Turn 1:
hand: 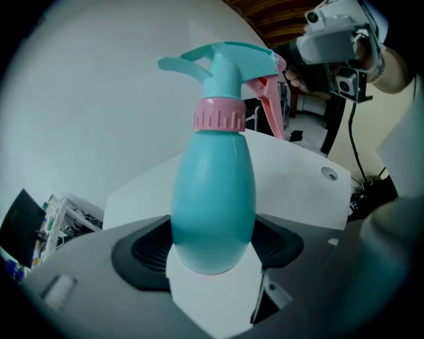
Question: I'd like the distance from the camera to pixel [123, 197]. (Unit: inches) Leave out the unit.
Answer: 11.9

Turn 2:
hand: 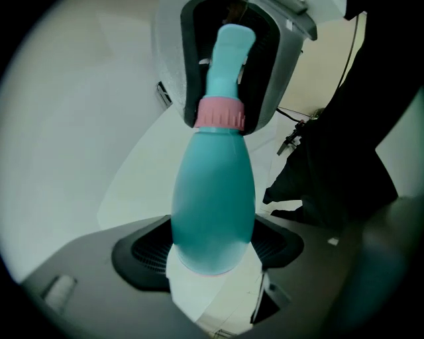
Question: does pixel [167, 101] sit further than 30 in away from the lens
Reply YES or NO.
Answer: YES

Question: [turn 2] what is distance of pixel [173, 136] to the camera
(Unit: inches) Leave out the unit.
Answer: 15.4

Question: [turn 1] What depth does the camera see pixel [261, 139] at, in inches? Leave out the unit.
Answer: 16.5

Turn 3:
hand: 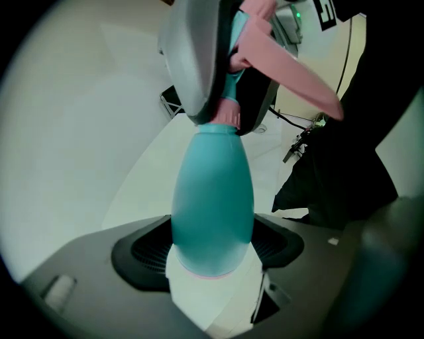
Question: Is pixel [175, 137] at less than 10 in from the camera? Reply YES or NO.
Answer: NO

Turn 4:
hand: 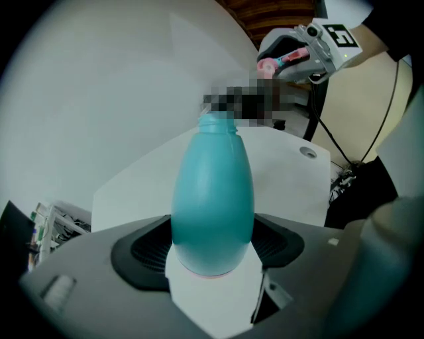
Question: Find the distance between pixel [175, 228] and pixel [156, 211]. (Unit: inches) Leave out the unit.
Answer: 7.4

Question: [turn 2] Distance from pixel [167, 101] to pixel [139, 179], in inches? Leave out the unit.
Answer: 47.7

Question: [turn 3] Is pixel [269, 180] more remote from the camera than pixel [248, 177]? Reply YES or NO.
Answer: YES

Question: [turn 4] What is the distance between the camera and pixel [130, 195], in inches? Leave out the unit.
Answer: 9.8

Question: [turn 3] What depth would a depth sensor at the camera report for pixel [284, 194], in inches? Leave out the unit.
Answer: 18.8

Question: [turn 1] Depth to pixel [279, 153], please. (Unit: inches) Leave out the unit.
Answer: 13.1

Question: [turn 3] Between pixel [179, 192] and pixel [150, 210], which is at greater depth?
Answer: pixel [150, 210]

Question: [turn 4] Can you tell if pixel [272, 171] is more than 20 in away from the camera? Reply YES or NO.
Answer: NO

